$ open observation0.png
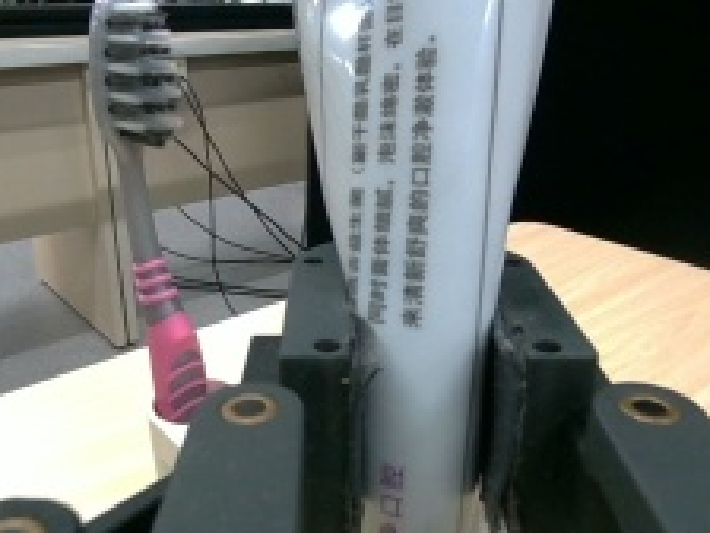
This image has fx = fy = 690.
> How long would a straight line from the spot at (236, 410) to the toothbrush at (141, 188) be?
~8.1 cm
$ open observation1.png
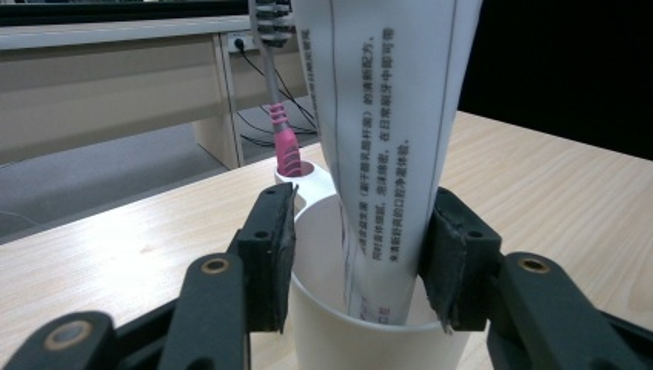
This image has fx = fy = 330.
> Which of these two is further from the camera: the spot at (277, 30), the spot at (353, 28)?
the spot at (277, 30)
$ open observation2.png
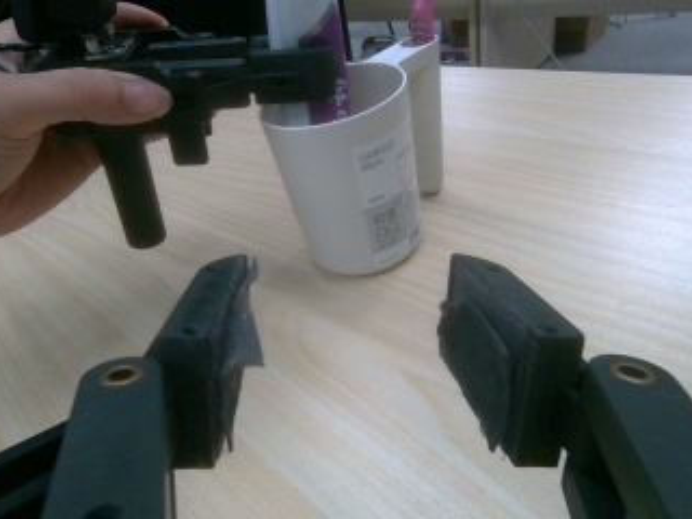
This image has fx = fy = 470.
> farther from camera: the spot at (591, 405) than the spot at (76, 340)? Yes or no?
no
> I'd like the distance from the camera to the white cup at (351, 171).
~22.1 cm
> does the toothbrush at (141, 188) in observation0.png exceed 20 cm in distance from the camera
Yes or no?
no
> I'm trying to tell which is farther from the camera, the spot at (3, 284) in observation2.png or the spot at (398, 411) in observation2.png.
the spot at (3, 284) in observation2.png
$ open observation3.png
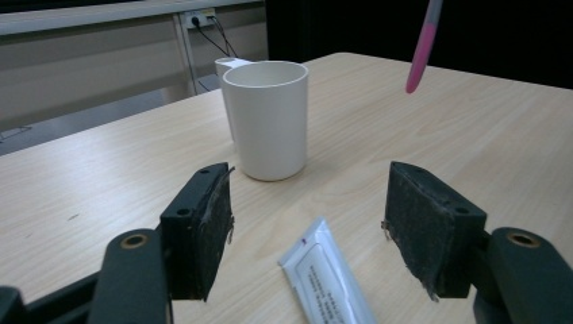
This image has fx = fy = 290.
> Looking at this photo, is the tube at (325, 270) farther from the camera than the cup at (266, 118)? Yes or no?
no
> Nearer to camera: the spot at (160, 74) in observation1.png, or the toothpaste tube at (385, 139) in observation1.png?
the toothpaste tube at (385, 139) in observation1.png
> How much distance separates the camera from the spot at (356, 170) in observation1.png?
~7.0 cm
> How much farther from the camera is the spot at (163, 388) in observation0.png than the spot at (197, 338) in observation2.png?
8.2 cm
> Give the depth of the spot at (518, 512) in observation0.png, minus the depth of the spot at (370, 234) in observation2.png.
-17.0 cm
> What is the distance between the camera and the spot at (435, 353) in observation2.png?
~22.2 cm
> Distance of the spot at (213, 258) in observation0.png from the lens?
~152.7 cm
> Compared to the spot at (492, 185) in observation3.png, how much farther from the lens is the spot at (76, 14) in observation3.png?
~72.0 cm
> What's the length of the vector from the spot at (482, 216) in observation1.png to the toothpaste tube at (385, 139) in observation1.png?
~27.4 cm
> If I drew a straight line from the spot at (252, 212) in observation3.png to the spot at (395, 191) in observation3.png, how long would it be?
~16.5 cm
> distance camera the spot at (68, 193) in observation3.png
~28.2 cm
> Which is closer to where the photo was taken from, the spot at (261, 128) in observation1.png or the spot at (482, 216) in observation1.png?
the spot at (482, 216) in observation1.png
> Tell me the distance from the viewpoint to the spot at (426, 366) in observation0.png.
~8.0 cm
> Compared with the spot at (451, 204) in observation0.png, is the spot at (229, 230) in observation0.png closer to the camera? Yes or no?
no
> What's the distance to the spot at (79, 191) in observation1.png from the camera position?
~145.5 cm
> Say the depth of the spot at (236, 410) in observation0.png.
~7.1 cm
